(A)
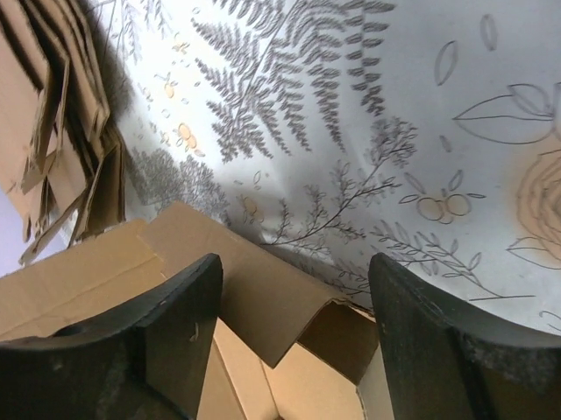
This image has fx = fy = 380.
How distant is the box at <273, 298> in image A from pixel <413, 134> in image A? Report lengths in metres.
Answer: 0.077 meters
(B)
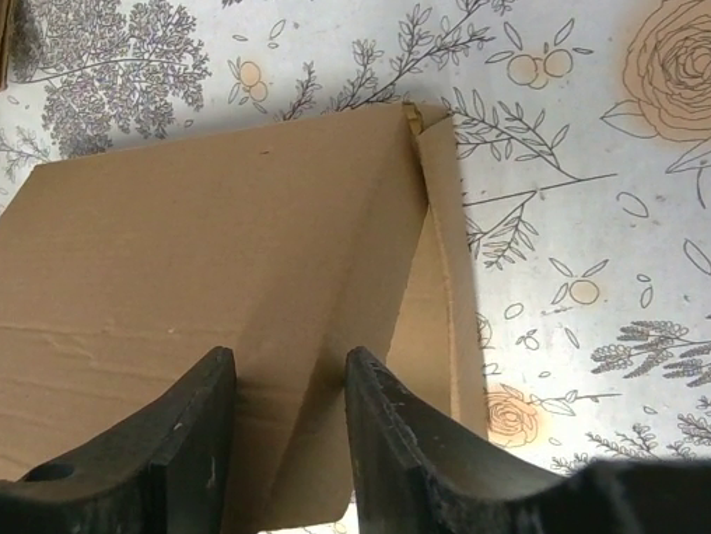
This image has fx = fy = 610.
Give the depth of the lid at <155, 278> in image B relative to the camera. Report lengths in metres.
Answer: 0.189 meters
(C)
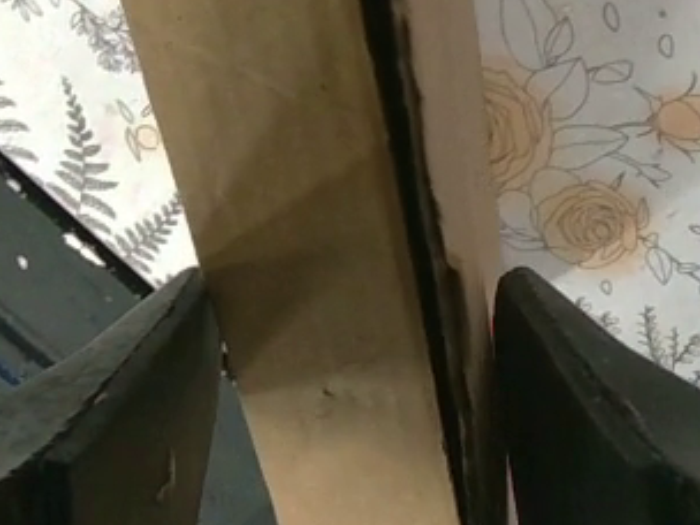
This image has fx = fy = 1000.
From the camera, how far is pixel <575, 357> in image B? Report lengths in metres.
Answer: 0.227 meters
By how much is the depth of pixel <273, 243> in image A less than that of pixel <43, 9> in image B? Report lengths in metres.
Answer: 0.065 meters
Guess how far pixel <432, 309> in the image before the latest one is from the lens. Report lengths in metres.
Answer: 0.231 meters
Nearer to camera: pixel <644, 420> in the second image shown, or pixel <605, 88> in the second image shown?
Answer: Pixel <605, 88> in the second image shown
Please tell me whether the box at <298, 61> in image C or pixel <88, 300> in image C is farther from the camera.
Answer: Pixel <88, 300> in image C
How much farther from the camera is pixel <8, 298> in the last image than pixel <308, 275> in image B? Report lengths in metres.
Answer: 0.152 meters
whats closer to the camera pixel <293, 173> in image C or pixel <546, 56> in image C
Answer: Pixel <293, 173> in image C
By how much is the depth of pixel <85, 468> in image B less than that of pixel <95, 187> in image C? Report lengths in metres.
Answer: 0.221 meters
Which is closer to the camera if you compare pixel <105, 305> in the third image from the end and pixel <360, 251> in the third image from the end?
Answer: Pixel <360, 251> in the third image from the end
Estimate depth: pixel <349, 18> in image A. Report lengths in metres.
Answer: 0.123 meters
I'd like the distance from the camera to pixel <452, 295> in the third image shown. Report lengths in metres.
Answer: 0.127 meters
